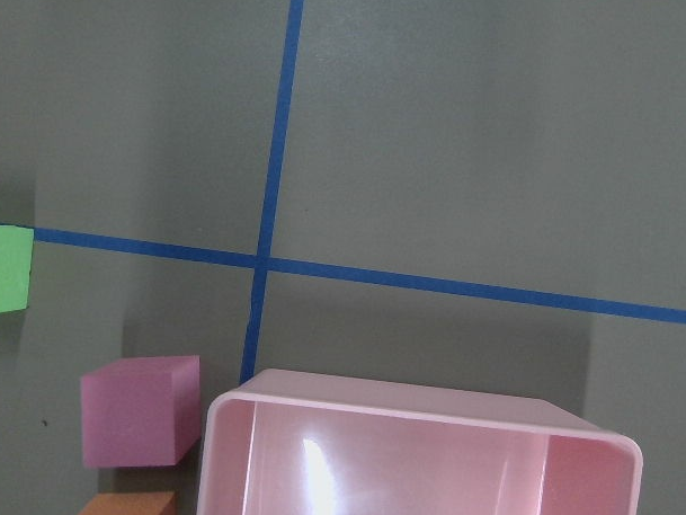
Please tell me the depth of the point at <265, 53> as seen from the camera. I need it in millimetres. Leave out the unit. 394
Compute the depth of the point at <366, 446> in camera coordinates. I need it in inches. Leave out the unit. 15.7
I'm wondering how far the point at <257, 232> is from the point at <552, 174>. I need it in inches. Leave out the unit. 9.0
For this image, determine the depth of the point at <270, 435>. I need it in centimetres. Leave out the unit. 39.8
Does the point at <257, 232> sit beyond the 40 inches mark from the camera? no
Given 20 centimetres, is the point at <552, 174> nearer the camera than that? no
